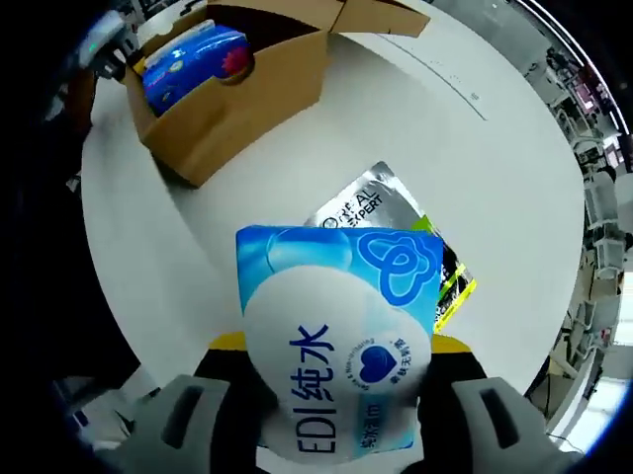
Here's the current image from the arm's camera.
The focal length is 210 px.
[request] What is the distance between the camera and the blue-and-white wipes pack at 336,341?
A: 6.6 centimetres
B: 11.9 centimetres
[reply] A
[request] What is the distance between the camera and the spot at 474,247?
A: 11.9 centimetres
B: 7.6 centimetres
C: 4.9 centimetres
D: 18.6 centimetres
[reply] D
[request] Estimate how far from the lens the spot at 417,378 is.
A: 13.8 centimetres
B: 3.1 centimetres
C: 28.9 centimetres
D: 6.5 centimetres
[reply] D
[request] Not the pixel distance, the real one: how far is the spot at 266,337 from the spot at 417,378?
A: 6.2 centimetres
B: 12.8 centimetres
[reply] A
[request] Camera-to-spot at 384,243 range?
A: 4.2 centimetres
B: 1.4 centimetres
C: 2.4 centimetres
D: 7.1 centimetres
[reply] D
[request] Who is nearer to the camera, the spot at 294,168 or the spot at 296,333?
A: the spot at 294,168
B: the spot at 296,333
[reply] B
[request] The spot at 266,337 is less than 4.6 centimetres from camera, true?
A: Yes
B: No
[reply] B
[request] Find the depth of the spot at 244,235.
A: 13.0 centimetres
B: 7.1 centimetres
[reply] B
